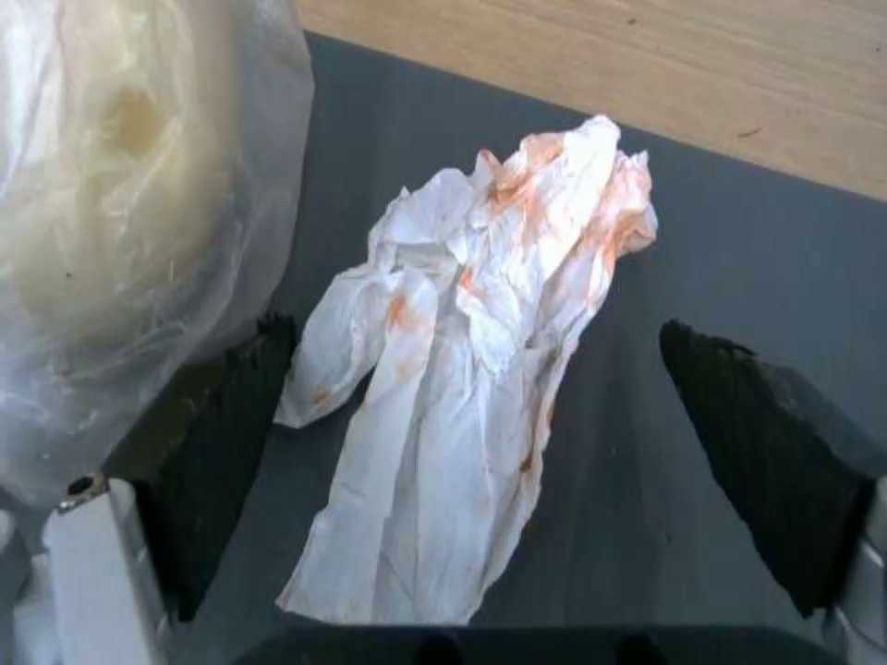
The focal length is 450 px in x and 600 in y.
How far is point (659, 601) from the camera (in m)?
0.113
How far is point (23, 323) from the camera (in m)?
0.066
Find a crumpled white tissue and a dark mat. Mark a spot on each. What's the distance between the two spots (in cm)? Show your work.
Crumpled white tissue: pixel (470, 368), depth ≈ 11.0 cm
Dark mat: pixel (739, 267), depth ≈ 16.1 cm
Gap in the image plane ≈ 10.2 cm
Depth gap = 16.1 − 11.0 = 5.1 cm
Straight-line distance = √(gap in the image plane² + depth gap²) = √(10.2² + 5.1²) = 11.4 cm
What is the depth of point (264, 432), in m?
0.106
